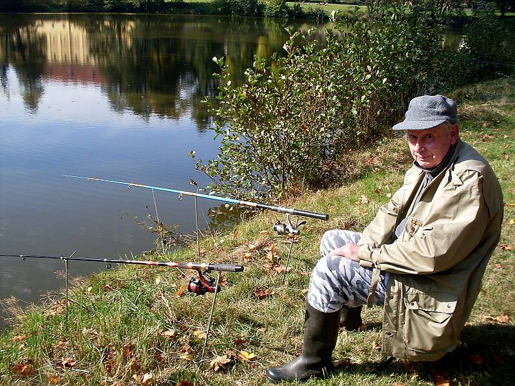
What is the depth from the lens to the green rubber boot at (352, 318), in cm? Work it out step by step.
Edges: (351, 307), (351, 331)
Actual size across the line of sight: about 15.1 cm
Apparent size = 331 - 307 = 24 px
Focal length: about 500 px
Depth = focal length * actual size / apparent size = 500 * 15.1 / 24 = 314.6 cm
